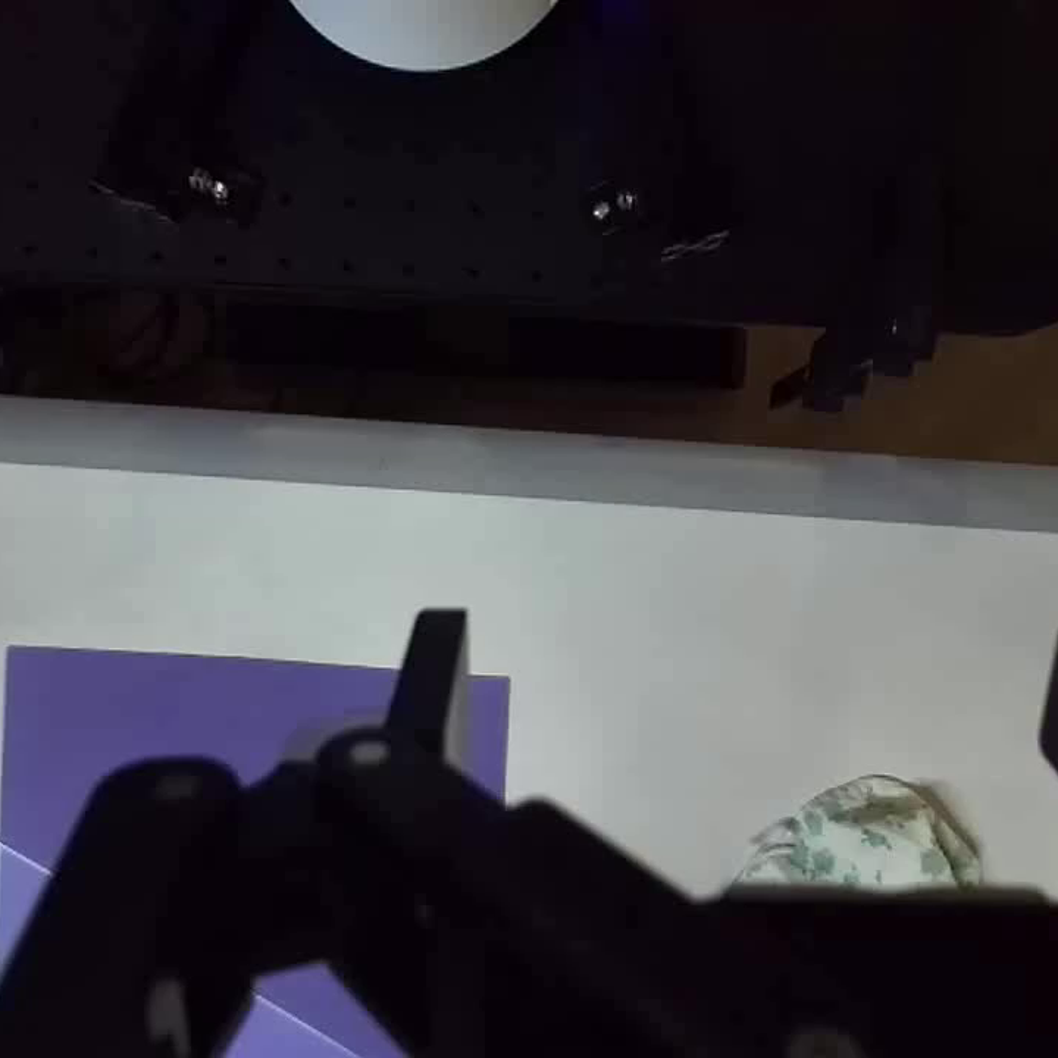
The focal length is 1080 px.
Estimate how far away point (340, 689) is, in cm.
55.6
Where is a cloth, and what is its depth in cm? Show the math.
Position in the image: (858, 841)
Edge pixels: (758, 833), (973, 833)
Apparent span = 973 − 758 = 215 px
Physical span ≈ 11.2 cm
Distance from the camera = focal length × physical span / apparent span = 1080 × 11.2 / 215 = 56.3 cm
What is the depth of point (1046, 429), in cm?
148.5
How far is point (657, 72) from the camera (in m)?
0.550
